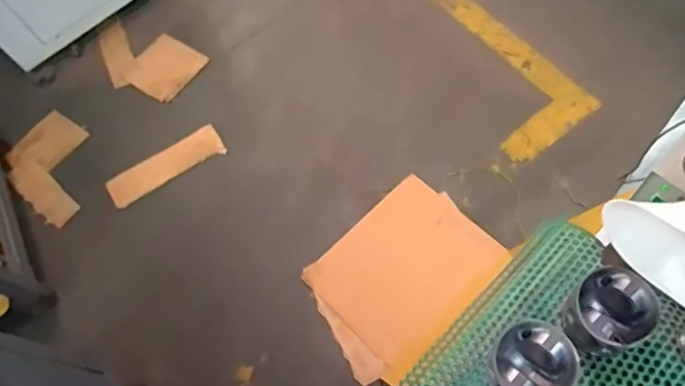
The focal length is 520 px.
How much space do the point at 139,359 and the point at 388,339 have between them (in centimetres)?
75.1

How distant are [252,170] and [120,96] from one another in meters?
0.565

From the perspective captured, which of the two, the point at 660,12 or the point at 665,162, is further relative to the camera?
the point at 660,12

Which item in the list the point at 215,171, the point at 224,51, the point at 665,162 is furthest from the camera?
the point at 224,51

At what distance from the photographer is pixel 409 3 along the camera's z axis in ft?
6.715

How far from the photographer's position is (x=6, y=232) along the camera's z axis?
4.985ft

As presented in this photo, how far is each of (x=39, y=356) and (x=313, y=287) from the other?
27.13 inches

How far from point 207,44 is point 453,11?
921 mm

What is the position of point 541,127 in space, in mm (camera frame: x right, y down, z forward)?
(651, -214, 1651)

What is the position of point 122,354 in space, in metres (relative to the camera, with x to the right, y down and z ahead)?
(-0.646, 0.480, 1.609)

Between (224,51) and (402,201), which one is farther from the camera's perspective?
(224,51)

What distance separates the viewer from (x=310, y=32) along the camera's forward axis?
6.663 feet

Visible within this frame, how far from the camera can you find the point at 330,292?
1.496 meters

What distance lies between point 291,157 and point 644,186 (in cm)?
129.9

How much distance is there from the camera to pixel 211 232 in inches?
67.87

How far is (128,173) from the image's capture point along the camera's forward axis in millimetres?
1782

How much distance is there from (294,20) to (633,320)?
1.753 m

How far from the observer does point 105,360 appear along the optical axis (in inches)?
63.13

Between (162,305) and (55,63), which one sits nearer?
(162,305)

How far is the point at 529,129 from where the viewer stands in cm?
166.5

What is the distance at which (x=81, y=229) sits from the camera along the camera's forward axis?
173.8 cm

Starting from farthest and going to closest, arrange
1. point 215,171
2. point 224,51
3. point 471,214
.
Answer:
point 224,51
point 215,171
point 471,214

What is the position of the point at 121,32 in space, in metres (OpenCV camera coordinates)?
(-0.795, -0.582, 2.003)
